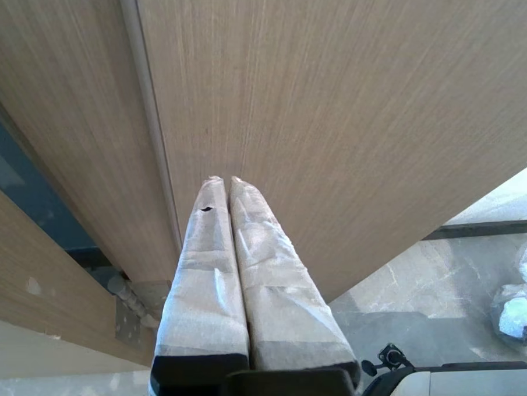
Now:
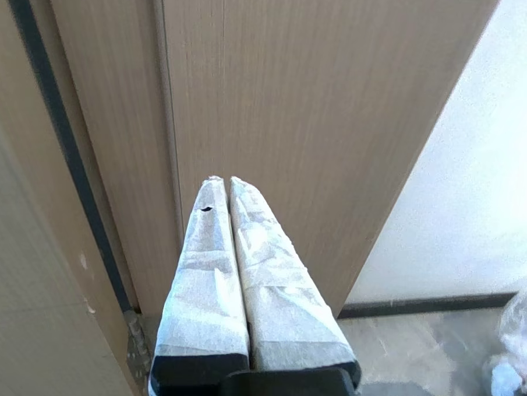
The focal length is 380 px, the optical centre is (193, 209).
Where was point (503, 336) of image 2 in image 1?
[523, 266]
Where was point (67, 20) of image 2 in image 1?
out of view
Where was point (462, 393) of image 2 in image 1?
[465, 321]
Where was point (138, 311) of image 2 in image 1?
[126, 278]
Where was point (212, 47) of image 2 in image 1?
out of view
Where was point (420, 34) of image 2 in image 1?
out of view
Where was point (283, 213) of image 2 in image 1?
[325, 201]
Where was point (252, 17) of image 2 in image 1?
out of view
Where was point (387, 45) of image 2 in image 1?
out of view
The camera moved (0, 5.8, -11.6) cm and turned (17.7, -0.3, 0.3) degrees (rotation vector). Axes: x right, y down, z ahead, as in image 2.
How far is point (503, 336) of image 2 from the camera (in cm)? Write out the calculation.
Same point in image 1: (523, 266)
Lens distortion: small
Corrected for the turn = (523, 266) rotated by (-17.7, 0.3, -0.3) degrees = (561, 395)
Disparity in y = 395 − 336 = 59 px
Pixels from centre = 395 − 209 = 186 px
Depth = (focal length × move down − pixels from centre × move ahead) / disparity = (380 × 5.8 − 186 × (-11.6)) / 59 = (2204 − (-2157.6)) / 59 = 4361.6 / 59 = 73.9 cm
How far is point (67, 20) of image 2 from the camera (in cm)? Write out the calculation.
Same point in image 1: out of view, so can't triangulate
Depth ≈ 21.6 cm
